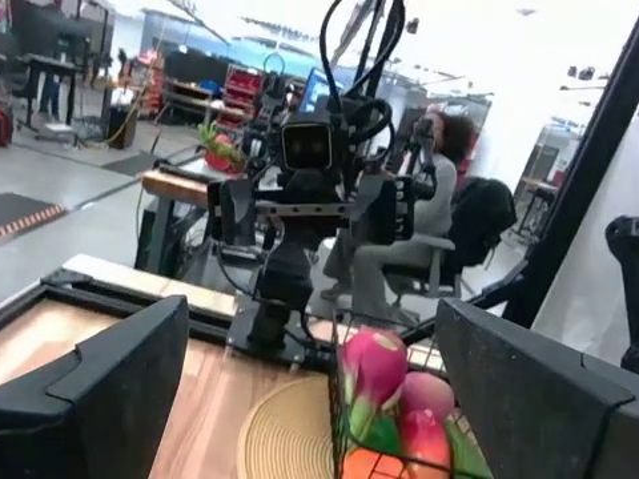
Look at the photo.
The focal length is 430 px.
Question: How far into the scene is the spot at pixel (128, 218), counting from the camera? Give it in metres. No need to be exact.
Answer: Around 3.43m

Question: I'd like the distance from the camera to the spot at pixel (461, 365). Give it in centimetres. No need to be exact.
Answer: Around 10cm

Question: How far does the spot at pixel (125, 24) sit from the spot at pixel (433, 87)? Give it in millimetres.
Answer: Around 3713mm

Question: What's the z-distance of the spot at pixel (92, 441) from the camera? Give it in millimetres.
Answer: Around 58mm

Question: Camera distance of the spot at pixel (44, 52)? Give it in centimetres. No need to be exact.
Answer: Around 479cm

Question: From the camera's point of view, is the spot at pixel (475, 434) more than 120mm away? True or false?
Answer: False

